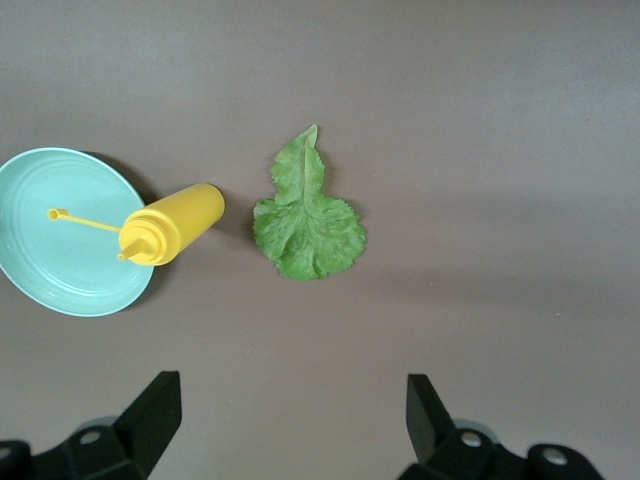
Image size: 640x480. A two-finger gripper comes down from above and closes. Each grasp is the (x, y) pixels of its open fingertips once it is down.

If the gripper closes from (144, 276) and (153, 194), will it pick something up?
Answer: Yes

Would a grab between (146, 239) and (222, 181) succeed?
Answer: No

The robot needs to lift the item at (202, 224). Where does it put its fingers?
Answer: [[151, 198], [162, 276]]

